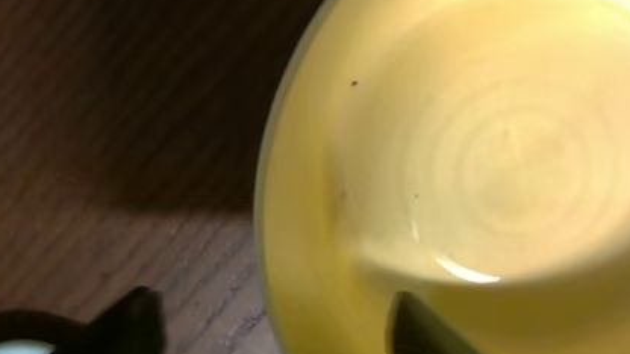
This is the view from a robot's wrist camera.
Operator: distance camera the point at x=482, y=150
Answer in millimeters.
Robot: I'd estimate 113 mm.
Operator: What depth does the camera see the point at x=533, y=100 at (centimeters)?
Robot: It's 11.1 cm away.
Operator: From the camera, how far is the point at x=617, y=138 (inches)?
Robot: 4.5 in.
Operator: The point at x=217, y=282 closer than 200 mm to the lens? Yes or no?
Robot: Yes.
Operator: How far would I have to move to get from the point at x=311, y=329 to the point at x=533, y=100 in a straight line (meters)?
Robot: Around 0.068 m.
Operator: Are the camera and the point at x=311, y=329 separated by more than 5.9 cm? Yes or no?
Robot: Yes.
